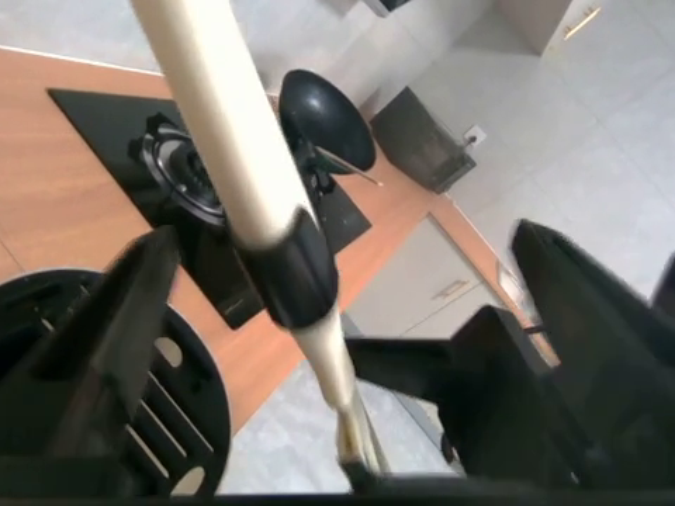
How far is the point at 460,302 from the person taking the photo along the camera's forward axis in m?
2.084

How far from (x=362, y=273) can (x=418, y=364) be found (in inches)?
31.82

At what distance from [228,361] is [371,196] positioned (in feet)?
2.982

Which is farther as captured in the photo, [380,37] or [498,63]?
[498,63]

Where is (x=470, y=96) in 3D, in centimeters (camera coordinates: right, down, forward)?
(61.0, -72.1, 213.6)

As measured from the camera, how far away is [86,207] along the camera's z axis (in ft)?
1.763

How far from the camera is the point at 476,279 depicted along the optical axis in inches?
80.23

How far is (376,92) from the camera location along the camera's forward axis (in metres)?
1.915

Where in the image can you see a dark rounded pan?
(322, 120)

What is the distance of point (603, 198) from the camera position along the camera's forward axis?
203.7 cm

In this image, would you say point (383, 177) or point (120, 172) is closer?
point (120, 172)

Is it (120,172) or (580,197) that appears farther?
(580,197)

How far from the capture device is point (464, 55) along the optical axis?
6.925 ft

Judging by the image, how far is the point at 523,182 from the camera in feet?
6.978

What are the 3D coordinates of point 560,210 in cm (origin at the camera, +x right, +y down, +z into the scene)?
(100.2, -19.2, 210.0)

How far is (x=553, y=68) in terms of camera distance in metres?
2.006

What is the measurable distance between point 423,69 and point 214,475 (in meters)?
2.203

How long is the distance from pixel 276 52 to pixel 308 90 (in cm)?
15.0
